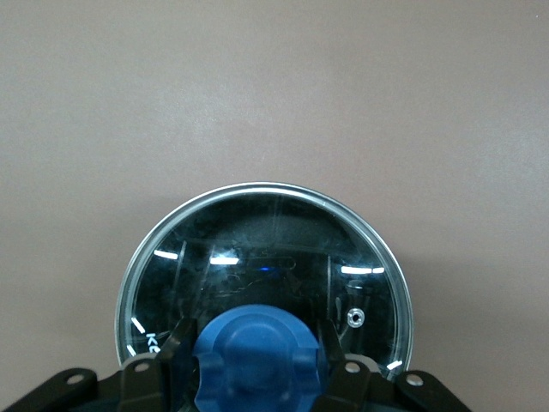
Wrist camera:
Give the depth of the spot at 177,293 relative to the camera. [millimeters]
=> 185 mm.
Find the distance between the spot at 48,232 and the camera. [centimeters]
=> 27.7 cm.
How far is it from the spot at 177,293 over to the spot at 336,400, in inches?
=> 4.7 in.
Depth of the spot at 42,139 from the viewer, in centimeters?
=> 27.3 cm.
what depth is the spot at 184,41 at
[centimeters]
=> 26.7 cm.
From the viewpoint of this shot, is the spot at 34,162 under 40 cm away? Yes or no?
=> Yes.
